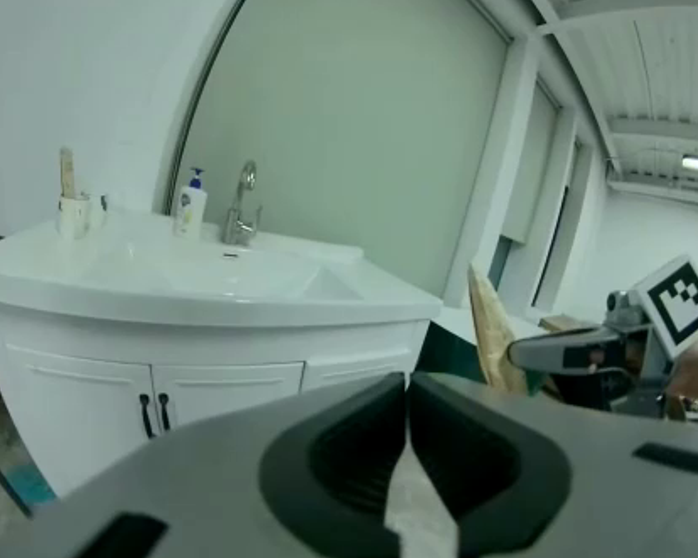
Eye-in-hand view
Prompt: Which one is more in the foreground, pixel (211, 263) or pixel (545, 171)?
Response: Pixel (211, 263).

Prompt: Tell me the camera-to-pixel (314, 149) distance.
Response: 979 mm.

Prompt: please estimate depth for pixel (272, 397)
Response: 531 mm.

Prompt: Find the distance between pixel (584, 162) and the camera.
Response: 1996 mm.

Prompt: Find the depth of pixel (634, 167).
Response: 2087 mm.

